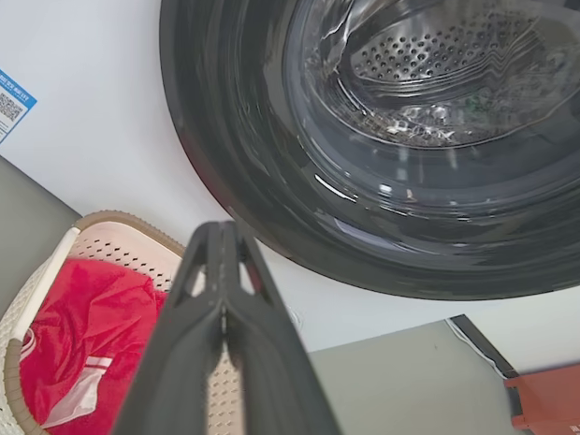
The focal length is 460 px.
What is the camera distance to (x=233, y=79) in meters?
0.420

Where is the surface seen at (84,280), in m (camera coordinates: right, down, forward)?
(-0.228, 0.070, 0.487)

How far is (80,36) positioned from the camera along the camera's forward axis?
425 millimetres

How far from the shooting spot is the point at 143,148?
0.504 meters

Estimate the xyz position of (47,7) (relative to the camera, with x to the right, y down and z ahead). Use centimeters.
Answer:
(-23.4, -20.4, 40.7)

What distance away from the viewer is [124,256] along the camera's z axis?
0.509m

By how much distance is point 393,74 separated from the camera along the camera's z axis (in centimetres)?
46.1

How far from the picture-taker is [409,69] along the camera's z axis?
459 millimetres

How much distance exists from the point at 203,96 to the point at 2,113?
10.08 inches

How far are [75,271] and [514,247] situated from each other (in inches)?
18.67

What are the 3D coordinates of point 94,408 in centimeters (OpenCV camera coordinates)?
(-19.5, 19.1, 44.0)

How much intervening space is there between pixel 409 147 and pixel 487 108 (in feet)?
0.272

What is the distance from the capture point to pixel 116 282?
505mm

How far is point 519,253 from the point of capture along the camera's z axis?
1.683ft

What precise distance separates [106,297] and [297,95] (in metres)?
0.299

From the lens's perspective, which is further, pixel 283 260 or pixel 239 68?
pixel 283 260

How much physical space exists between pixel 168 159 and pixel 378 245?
0.255 metres

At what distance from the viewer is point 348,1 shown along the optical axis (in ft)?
1.333

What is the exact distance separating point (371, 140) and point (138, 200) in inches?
11.33
